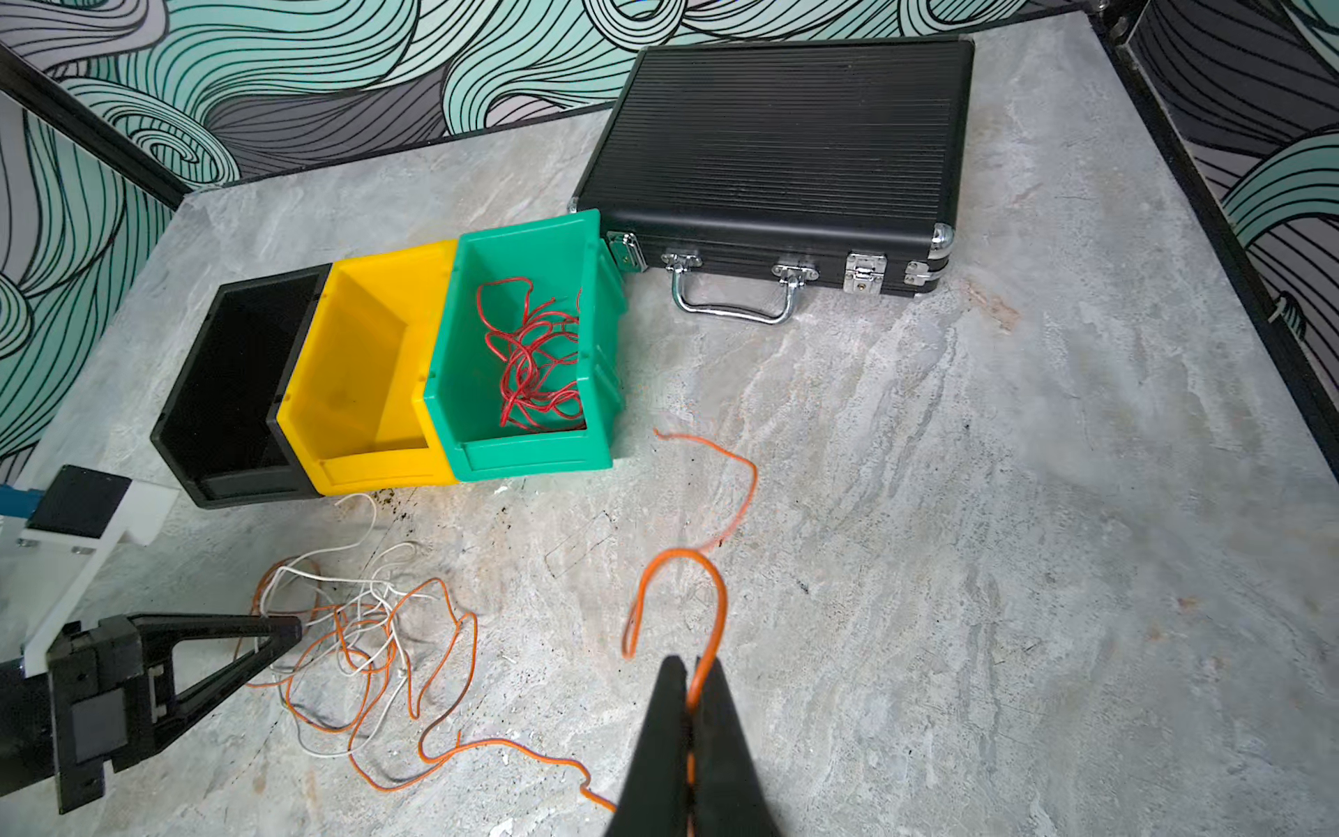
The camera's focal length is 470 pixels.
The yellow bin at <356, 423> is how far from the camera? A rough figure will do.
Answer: 396 millimetres
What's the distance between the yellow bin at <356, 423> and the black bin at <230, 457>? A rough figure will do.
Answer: 123 millimetres
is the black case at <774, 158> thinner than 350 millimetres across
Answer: yep
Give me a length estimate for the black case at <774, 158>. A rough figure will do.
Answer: 285 millimetres
